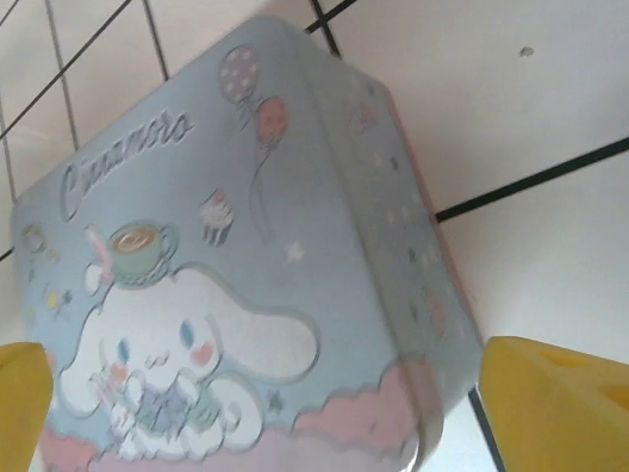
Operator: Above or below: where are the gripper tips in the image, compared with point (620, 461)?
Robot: above
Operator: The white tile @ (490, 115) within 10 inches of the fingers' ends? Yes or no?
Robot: yes
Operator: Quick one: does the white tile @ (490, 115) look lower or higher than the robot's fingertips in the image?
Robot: higher
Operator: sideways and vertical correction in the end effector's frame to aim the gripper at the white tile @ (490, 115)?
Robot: 3.2 inches right, 0.9 inches up
